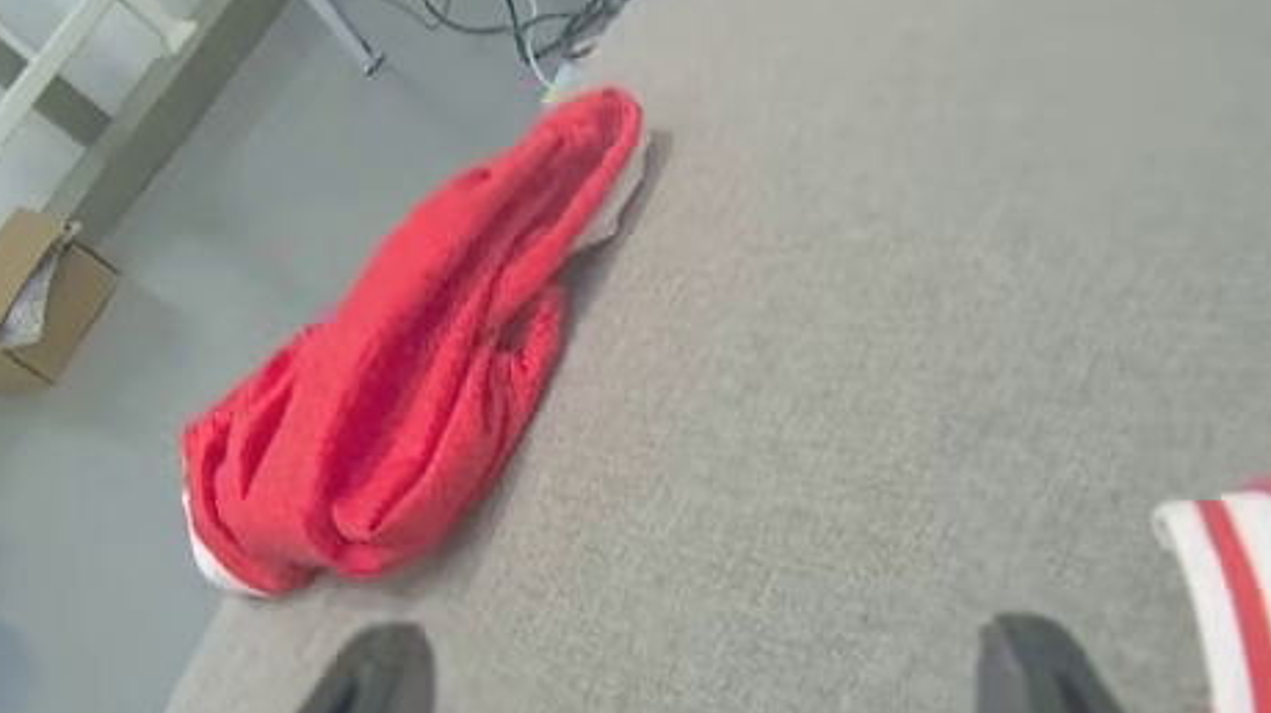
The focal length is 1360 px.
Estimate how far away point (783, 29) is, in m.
0.41
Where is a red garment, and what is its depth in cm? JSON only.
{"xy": [352, 451], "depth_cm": 35.9}
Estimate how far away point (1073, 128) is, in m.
0.28
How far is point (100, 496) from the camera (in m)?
1.90
